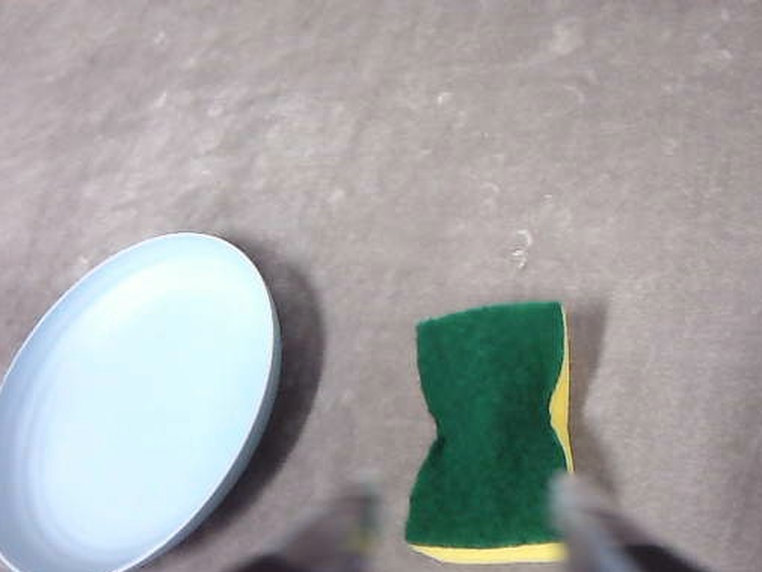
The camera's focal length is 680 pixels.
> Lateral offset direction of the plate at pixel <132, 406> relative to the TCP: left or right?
left
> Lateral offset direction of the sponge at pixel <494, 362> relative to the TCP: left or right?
right
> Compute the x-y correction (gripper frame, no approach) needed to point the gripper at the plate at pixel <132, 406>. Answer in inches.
left by 7.5 / down by 3.6
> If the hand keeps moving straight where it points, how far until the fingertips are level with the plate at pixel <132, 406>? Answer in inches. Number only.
9.4
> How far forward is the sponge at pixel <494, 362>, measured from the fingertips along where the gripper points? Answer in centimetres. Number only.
14.4
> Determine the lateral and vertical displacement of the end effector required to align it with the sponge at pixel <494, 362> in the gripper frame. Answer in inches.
right by 0.4 / down by 1.2
